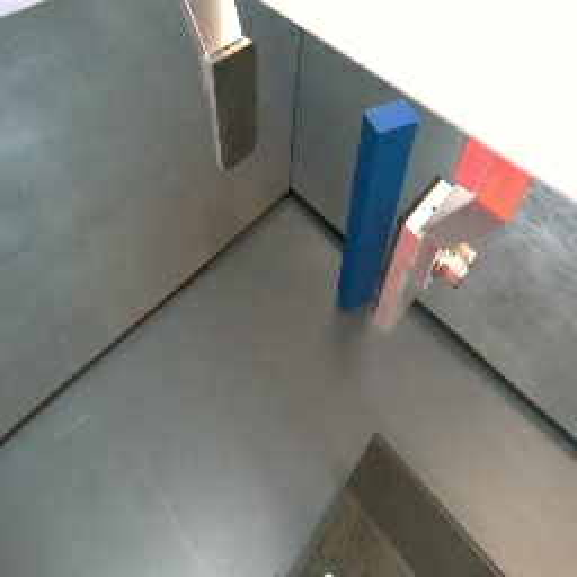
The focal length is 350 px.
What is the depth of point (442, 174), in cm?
32.8
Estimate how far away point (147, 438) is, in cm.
28.6
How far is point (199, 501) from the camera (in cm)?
26.4
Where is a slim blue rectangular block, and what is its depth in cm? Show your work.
Pixel: (377, 203)
Edges: (349, 201), (396, 209)
Size in pixels = sqrt((396 - 349)**2 + (209 - 201)**2) = 48 px
Actual size ~ 3.6 cm
Distance from the camera = focal length * actual size / size in pixels = 350 * 3.6 / 48 = 26.2 cm
